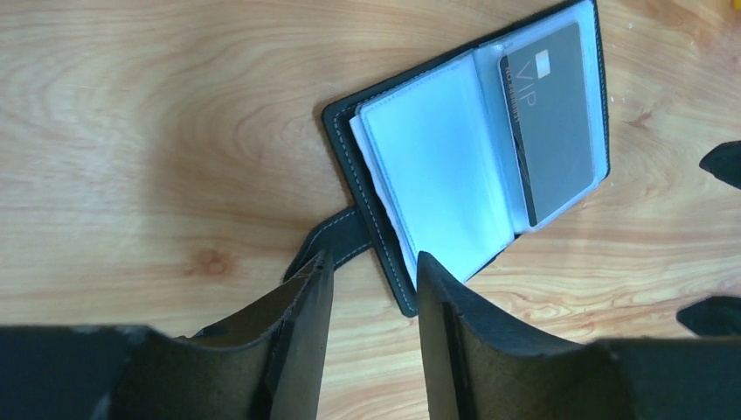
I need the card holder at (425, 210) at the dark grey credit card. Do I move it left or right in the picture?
right

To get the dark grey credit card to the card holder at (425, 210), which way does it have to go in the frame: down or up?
down

